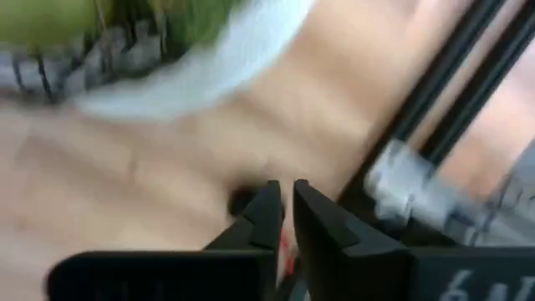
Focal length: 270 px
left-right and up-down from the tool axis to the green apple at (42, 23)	Left 141mm / up 68mm
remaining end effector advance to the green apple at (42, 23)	75mm
